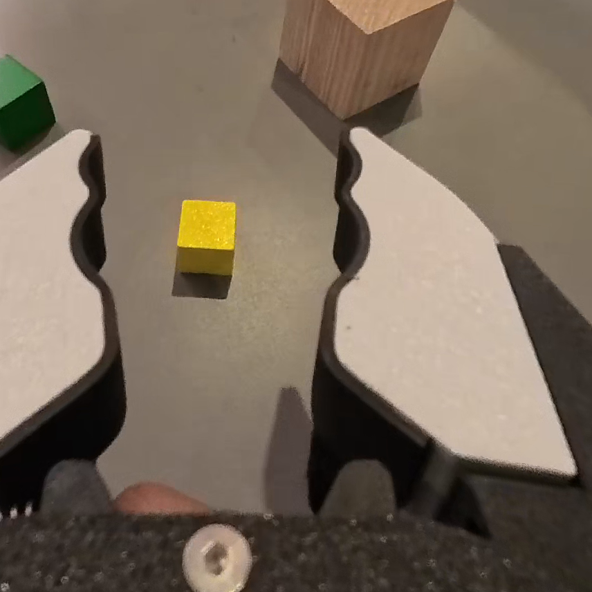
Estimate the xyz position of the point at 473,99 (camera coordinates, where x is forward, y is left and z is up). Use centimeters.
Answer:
(26.6, -8.5, 9.7)

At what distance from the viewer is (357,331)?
8.0cm

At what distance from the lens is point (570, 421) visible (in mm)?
74

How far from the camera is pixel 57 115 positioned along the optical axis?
0.750ft

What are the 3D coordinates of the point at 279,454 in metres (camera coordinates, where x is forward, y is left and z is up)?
(0.190, 0.007, -0.046)

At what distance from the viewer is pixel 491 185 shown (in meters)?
0.246

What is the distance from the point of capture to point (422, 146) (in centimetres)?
24.9

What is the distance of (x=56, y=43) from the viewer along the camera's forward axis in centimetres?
24.6

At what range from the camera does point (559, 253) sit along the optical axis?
0.236 m

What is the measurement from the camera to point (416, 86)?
0.265 metres

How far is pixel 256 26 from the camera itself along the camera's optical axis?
0.269 meters
